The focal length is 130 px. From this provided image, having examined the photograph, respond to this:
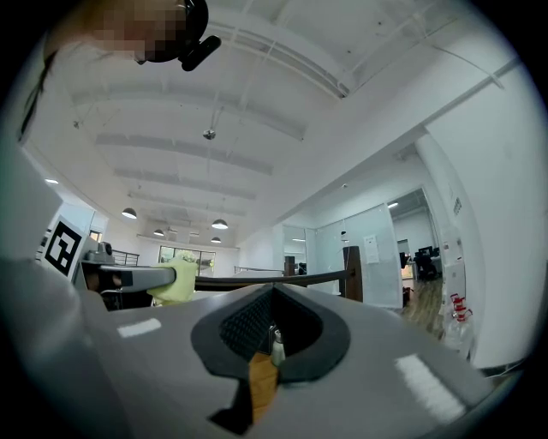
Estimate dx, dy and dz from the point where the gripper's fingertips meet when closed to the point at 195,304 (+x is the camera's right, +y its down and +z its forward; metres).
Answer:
(-0.036, -0.006, -0.049)

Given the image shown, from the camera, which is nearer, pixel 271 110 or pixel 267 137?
pixel 271 110

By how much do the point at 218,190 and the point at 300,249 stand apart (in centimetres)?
360.2

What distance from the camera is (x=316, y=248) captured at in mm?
4510

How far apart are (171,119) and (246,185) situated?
289.3cm

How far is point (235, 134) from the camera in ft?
8.57

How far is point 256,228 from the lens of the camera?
4.50 m

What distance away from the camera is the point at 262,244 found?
435.9 centimetres

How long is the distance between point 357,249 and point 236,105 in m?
3.10

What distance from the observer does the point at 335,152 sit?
1.71m

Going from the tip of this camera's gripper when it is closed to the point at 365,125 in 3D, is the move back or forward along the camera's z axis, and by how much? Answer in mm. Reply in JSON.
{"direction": "forward", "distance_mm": 1132}

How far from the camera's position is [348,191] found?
3.46 metres

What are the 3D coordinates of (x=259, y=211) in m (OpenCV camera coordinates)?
(-0.421, -0.287, 4.316)

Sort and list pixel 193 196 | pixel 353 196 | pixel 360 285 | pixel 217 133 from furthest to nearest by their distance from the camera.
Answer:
pixel 193 196, pixel 353 196, pixel 217 133, pixel 360 285

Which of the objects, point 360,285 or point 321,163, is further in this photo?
point 321,163

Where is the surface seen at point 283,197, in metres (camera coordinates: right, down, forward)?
(0.267, -0.517, 2.964)

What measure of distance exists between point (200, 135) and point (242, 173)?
62.78 inches

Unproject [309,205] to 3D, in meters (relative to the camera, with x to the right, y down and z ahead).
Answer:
(0.716, -0.280, 2.425)

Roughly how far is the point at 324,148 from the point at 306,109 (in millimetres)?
973

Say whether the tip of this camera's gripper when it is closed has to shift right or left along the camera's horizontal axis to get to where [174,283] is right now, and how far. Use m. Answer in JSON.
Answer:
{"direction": "left", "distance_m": 0.133}

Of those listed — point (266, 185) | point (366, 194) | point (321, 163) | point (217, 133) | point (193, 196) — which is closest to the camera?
point (321, 163)

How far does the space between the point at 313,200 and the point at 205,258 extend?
580.0 centimetres

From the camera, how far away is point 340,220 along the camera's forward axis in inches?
146.68

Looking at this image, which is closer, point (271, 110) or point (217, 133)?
point (271, 110)

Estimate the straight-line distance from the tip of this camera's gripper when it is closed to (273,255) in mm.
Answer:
3678

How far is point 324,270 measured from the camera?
13.146ft

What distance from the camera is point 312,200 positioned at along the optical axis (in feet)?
7.37
